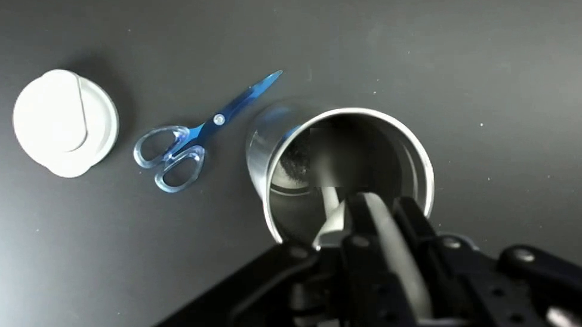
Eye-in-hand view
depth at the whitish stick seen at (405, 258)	13.1 cm
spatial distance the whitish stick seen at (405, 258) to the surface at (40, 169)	39.4 cm
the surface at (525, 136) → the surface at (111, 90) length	42.4 cm
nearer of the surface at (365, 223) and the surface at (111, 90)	the surface at (365, 223)
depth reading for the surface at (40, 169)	41.7 cm
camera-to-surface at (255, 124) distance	43.2 cm
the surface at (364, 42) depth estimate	43.4 cm
